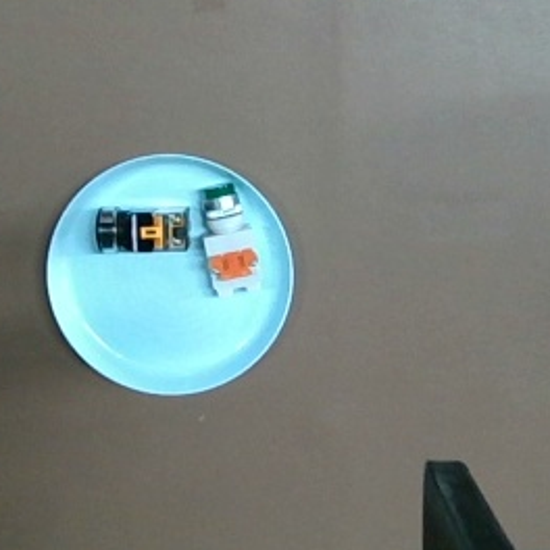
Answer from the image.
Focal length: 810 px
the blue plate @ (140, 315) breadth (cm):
18.5
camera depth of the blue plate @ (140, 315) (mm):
621
